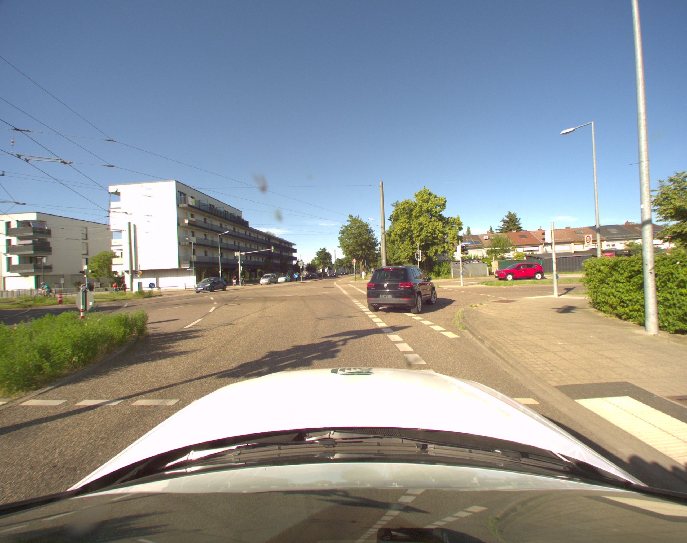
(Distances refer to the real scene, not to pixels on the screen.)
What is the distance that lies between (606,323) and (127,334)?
10141 millimetres

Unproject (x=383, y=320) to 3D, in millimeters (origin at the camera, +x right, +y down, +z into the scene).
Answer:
(1054, 1495, 7743)

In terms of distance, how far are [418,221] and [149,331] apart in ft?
91.1

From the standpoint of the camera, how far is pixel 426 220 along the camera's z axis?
1211 inches

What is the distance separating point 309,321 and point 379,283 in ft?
8.29

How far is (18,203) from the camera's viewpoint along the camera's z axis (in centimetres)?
1345

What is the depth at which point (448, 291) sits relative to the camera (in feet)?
52.7

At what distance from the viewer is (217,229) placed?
49.6 m

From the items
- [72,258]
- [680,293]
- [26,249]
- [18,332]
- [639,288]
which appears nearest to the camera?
[680,293]

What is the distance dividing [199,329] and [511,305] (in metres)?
9.77

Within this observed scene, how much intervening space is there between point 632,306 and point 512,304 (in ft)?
11.5

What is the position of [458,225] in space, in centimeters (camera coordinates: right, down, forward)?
(1332, -527, 3101)

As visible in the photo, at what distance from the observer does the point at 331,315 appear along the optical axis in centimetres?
860

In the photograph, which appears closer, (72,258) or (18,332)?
(18,332)

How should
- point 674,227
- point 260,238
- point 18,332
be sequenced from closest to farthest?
1. point 18,332
2. point 674,227
3. point 260,238

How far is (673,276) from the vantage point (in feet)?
14.8

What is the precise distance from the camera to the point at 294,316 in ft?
28.2

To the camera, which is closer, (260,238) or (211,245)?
(211,245)

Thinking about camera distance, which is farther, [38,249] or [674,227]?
[38,249]

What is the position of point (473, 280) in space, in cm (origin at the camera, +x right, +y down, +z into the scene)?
(1230, 104, 2525)

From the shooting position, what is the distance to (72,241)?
46.7 m

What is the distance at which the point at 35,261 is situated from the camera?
44107 mm

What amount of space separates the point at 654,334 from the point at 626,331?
34 centimetres
